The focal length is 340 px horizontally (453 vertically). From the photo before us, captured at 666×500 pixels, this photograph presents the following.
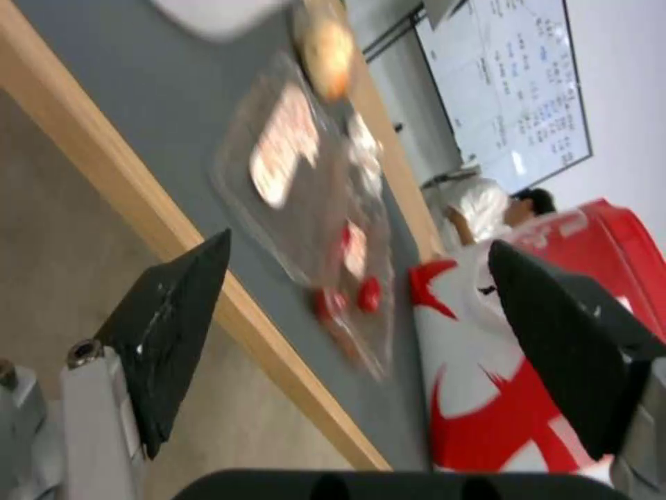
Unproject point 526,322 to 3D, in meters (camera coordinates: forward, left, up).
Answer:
(0.102, -0.060, -0.017)

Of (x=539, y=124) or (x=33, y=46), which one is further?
(x=539, y=124)

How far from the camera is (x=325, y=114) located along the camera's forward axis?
434 millimetres

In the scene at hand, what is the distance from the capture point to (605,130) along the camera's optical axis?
2533mm

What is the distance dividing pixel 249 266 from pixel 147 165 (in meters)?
0.080

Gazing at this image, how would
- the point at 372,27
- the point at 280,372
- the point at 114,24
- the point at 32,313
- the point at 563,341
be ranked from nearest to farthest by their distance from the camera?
the point at 563,341 < the point at 114,24 < the point at 280,372 < the point at 32,313 < the point at 372,27

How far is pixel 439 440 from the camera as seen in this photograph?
1.378ft

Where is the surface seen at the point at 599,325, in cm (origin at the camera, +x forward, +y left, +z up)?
(7.6, -6.2, -1.3)

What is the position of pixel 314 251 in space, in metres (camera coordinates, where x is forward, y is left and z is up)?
(0.317, 0.016, -0.001)

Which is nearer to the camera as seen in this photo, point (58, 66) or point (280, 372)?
point (58, 66)

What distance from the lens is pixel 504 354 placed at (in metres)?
0.395

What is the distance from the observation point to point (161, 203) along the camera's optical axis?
0.187 metres

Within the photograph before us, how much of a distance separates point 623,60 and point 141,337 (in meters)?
3.198

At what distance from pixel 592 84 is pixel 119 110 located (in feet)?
10.210

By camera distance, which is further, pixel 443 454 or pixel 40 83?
pixel 443 454

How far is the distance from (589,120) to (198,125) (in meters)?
3.148

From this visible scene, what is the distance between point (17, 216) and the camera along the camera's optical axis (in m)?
0.764

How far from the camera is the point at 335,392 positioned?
0.285 m

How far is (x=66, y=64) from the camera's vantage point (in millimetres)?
160

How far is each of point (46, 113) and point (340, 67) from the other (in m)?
0.319

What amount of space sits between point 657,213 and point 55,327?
12.770 feet

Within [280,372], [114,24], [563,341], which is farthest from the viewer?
[280,372]

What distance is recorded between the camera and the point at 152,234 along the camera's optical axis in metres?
0.190
